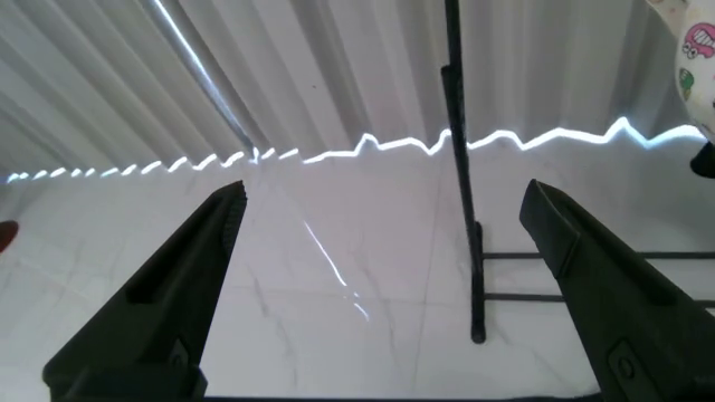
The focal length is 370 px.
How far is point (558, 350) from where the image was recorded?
983 millimetres

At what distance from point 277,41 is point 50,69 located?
1.10m

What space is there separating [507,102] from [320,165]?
0.81m

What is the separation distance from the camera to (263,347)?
4.145ft

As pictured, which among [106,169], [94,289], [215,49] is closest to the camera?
[215,49]

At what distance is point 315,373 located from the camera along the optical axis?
1156 mm

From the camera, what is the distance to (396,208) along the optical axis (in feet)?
4.62

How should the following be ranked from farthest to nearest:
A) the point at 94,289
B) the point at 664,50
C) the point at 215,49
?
the point at 94,289, the point at 215,49, the point at 664,50

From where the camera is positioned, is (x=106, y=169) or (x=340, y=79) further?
(x=106, y=169)

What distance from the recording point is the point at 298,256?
4.709 ft

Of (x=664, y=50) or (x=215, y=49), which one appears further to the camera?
(x=215, y=49)

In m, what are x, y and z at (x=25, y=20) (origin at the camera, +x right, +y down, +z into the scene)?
(-1.261, -0.718, 1.366)

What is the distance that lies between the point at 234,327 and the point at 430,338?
2.377 ft

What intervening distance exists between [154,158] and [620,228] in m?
2.18

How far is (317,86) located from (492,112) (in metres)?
0.66

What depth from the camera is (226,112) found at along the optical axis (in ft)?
5.38

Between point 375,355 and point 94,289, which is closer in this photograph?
point 375,355

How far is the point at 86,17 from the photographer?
131.7 cm

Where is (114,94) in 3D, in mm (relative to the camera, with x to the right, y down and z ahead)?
(-1087, -511, 1621)

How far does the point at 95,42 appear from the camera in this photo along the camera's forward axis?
1407 millimetres

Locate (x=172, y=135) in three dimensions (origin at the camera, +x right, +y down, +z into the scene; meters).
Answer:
(-0.917, -0.359, 1.819)

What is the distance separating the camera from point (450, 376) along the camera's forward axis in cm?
103.9

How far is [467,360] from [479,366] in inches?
1.46
